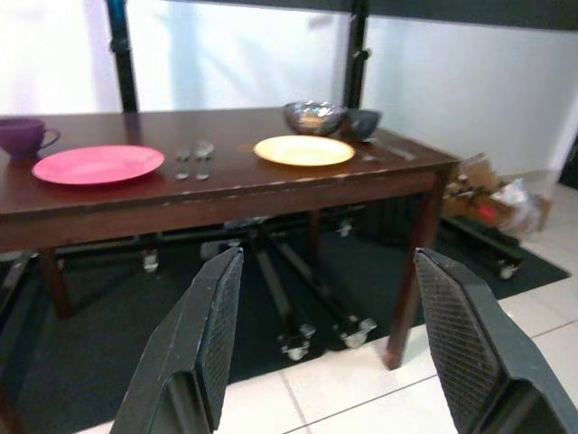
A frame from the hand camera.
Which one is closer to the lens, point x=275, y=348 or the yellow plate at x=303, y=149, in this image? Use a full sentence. Between point x=275, y=348 and the yellow plate at x=303, y=149, the lens is nearest to the yellow plate at x=303, y=149.
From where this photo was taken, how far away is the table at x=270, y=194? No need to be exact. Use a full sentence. The estimated depth of the table at x=270, y=194 from the camera is 61 cm.
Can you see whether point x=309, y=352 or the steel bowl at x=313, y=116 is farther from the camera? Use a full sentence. Looking at point x=309, y=352 and the steel bowl at x=313, y=116, the one further back is point x=309, y=352.
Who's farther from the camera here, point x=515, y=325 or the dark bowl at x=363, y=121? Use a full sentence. Of point x=515, y=325 and the dark bowl at x=363, y=121, the more remote from the camera is the dark bowl at x=363, y=121.
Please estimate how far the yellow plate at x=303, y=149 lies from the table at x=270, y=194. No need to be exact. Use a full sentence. The yellow plate at x=303, y=149 and the table at x=270, y=194 sit about 19 cm from each other.
